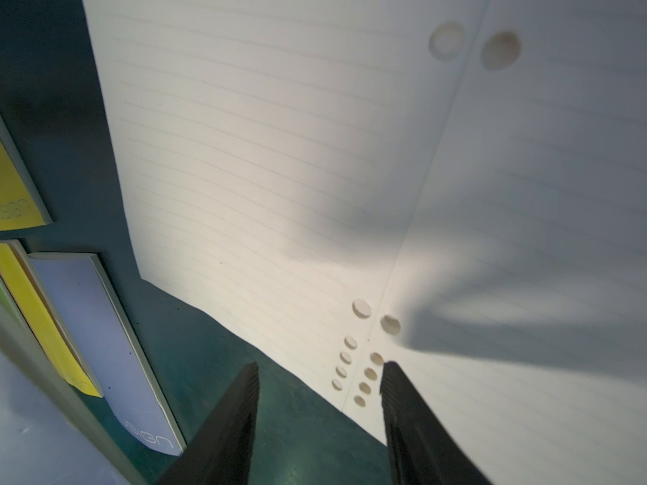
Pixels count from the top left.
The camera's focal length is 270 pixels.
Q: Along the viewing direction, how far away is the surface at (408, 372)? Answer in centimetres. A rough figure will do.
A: ~11 cm
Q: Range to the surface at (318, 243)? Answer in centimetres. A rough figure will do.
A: ~11 cm
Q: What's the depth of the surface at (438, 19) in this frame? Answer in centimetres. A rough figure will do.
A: ~7 cm
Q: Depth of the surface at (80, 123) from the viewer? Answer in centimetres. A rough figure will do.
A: ~15 cm
